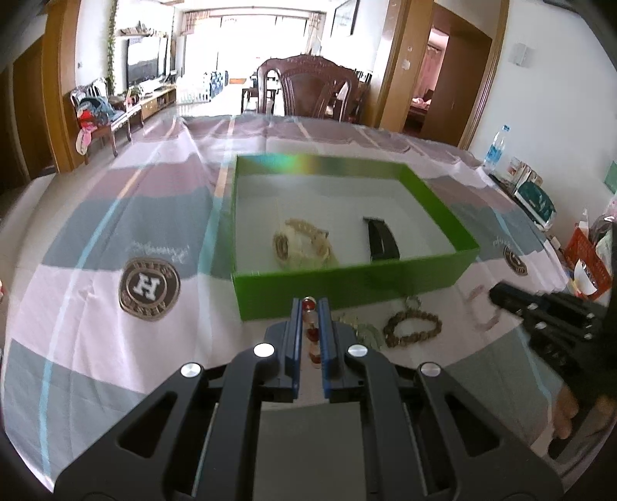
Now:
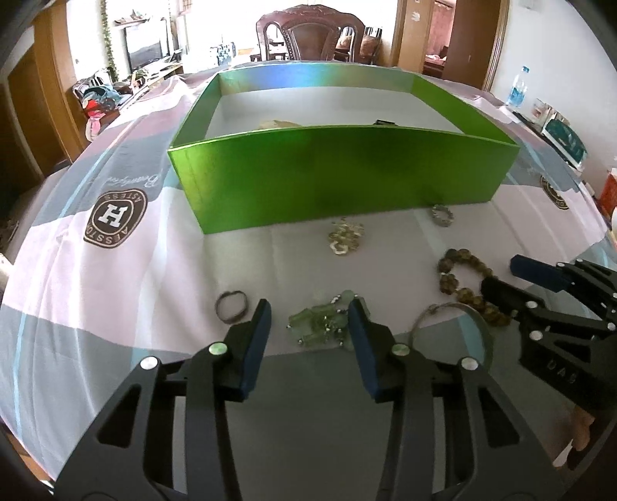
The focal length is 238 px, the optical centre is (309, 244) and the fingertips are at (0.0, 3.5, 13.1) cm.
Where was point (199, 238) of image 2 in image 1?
[239, 325]
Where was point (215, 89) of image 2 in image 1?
[235, 174]
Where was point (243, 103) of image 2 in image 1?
[256, 184]
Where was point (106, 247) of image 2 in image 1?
[147, 320]
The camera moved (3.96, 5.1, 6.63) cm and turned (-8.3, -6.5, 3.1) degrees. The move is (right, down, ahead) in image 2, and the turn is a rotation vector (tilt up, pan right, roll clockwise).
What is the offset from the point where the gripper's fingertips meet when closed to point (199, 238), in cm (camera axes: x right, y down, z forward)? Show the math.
In image 1: (239, 325)
Lens distortion: small
Corrected for the turn = (239, 325) rotated by (8.3, 6.5, -3.1) degrees = (273, 289)
Parallax in x = 273 - 199 = 74 px
Pixels from centre = 273 - 309 = -36 px
Depth = (focal length * move right - pixels from centre * move ahead) / parallax = (238 * 3.96 - (-36) * 6.63) / 74 = (942.48 - (-238.68)) / 74 = 1181.16 / 74 = 16.0 cm
Right of the camera: about -7.9 cm
Down from the camera: about -0.4 cm
Offset = (right, down, depth) - fingertips = (-7.9, -0.4, 16.0) - (0.0, 3.5, 13.1) = (-7.9, -3.9, 2.9) cm
Is that point where the fingertips would close? no
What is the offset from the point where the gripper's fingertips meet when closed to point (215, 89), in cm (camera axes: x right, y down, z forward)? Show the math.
In image 1: (235, 174)
Lens distortion: too large to triangulate
Estimated depth: about 21.1 cm
Right of the camera: about -10.5 cm
Down from the camera: about -17.5 cm
Offset = (right, down, depth) - fingertips = (-10.5, -17.5, 21.1) - (0.0, 3.5, 13.1) = (-10.5, -21.0, 8.0) cm
Is that point where the fingertips would close? no
